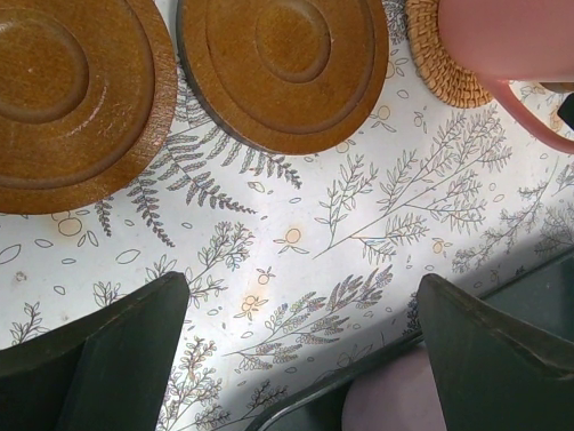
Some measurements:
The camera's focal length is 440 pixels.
Next, the distance between the flowered cloth at column 321, row 242 and the spot at pixel column 267, row 78. Answer: 3.6 inches
How far does the camera sit from the bare brown coaster at column 283, row 42? Answer: 8.5 inches
What depth would a depth sensor at the camera report for the flowered cloth at column 321, row 242? Answer: 9.7 inches
Give me the range from the camera to the woven tan coaster at column 438, row 31. Answer: 9.9 inches
I need the actual distance from the spot at pixel column 144, row 258 to the bare brown coaster at column 283, row 42, not the on-screen one. Answer: 4.8 inches
The spot at pixel column 126, row 149 vs the spot at pixel column 51, row 377: how much deeper into the scene is the first? Answer: 4.4 inches
I'm wondering how far the spot at pixel column 126, row 149 is from the woven tan coaster at column 438, row 31. Answer: 7.2 inches
What's the depth of the spot at pixel column 144, row 258 in this frame? Answer: 8.1 inches
